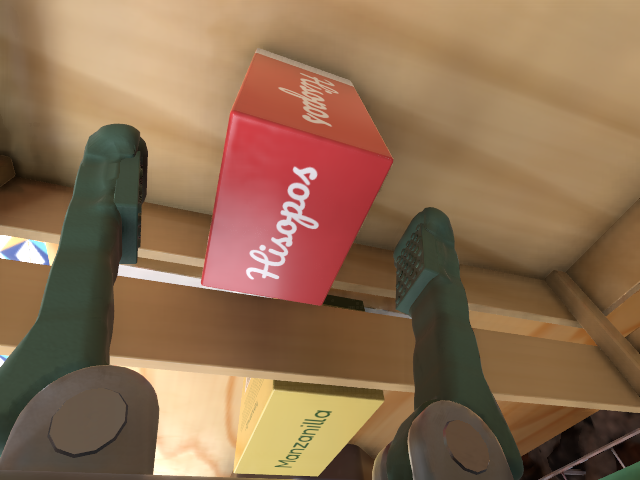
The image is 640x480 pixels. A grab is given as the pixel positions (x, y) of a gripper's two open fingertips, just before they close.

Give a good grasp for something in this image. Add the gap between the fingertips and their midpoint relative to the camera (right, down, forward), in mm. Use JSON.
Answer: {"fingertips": [[175, 141], [388, 199]], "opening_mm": 88, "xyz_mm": [-12, -27, 136]}

